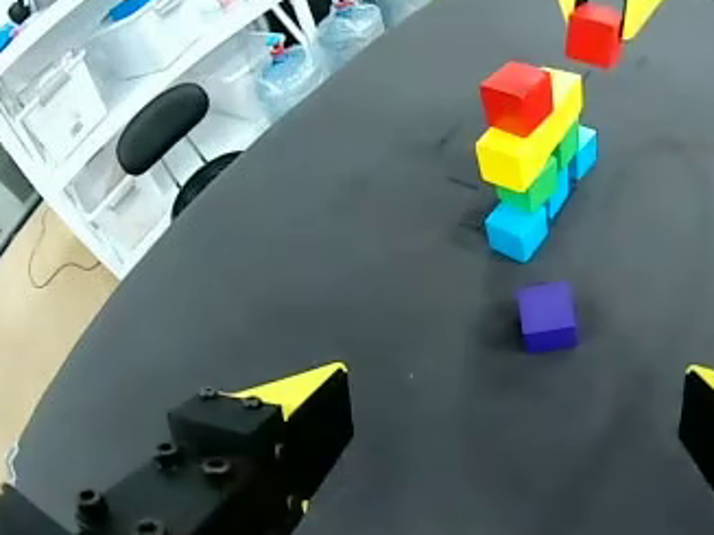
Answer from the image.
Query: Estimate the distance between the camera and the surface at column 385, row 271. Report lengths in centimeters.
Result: 33.8
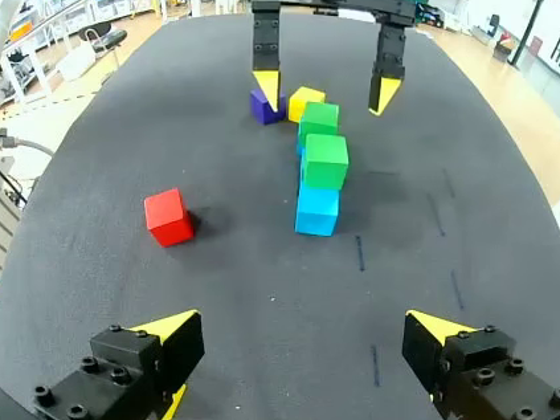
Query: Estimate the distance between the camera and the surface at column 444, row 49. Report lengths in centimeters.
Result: 250.6
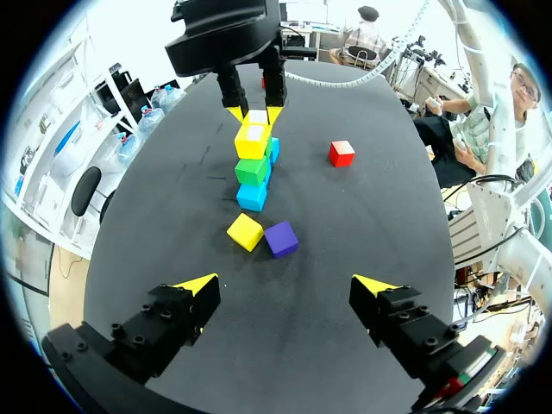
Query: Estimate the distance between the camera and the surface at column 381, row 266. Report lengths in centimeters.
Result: 20.8
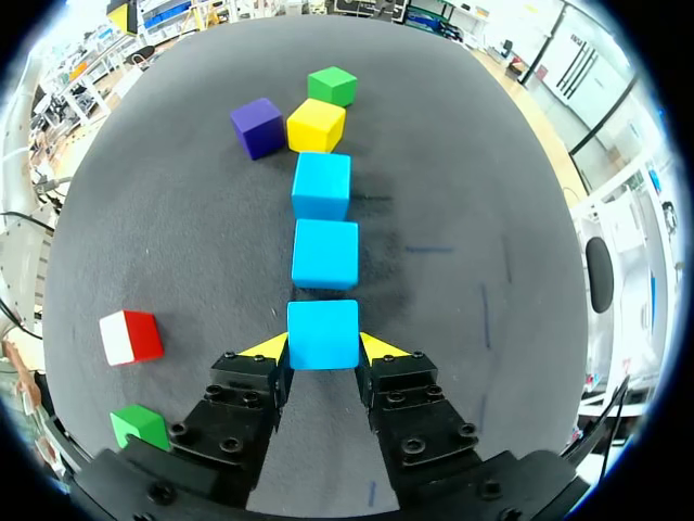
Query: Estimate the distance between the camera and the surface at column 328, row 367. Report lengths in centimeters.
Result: 8.7
